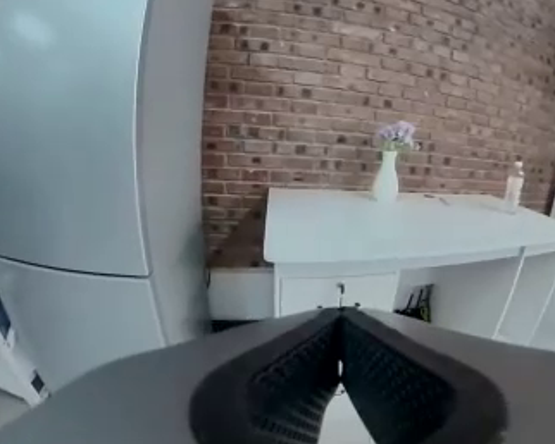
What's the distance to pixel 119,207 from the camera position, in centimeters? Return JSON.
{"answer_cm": 49.4}

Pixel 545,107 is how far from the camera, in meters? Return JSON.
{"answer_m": 0.942}

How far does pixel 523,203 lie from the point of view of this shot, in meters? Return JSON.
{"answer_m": 1.173}

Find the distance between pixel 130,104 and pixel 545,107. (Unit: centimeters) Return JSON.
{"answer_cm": 197.9}

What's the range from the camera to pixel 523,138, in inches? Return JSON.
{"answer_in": 40.1}

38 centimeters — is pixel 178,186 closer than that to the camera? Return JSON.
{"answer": false}

